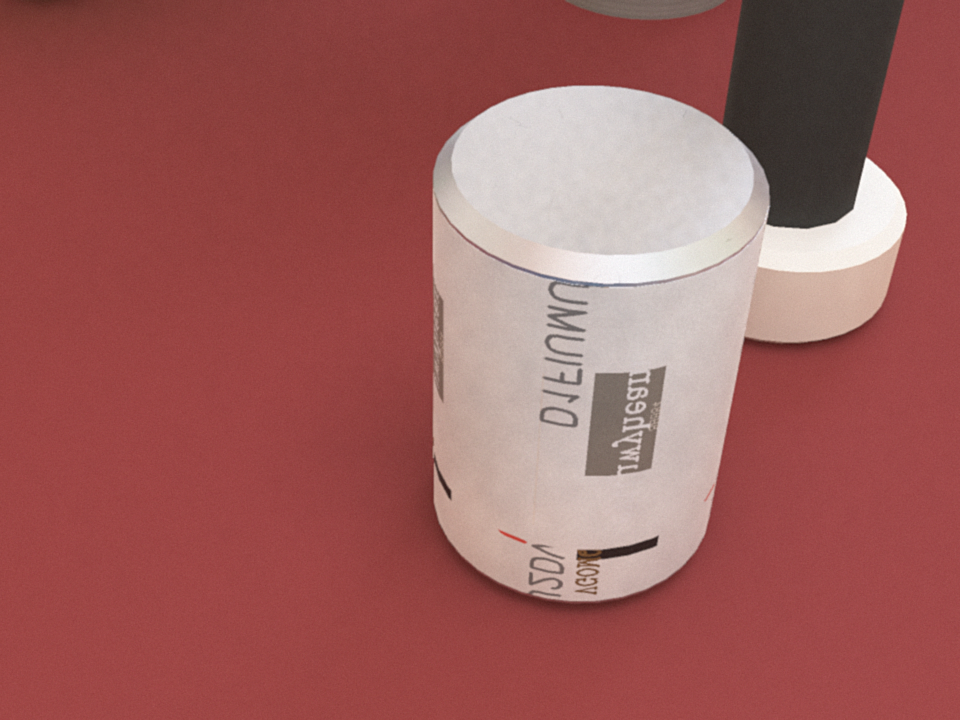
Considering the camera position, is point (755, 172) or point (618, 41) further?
point (618, 41)

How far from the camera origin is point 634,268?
0.28m

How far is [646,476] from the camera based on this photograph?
1.047 feet

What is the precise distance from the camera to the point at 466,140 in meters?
0.31

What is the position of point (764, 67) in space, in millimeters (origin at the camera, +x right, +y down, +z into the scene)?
(79, -81, 386)

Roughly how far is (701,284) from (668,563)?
0.09 m

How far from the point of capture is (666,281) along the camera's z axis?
0.920ft

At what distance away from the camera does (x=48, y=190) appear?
482 millimetres

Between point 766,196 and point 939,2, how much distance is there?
1.144 feet

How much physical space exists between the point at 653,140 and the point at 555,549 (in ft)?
0.33

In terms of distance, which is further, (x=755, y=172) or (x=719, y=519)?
(x=719, y=519)

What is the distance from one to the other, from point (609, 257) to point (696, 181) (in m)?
0.03

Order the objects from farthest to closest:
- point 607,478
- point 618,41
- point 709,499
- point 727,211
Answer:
point 618,41 → point 709,499 → point 607,478 → point 727,211

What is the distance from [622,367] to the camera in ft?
0.96

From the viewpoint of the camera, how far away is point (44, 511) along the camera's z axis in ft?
1.22

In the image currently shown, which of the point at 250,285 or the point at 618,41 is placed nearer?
the point at 250,285

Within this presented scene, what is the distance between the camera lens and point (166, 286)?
0.44 metres

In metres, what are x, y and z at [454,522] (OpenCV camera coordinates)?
(-0.006, 0.041, 0.352)

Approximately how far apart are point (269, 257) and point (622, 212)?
0.19 metres

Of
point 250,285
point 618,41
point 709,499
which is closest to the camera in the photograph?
point 709,499

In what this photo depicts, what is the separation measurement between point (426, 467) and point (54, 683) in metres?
0.11

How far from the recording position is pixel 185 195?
481mm

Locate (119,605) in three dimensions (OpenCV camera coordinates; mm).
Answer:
(-90, 62, 348)
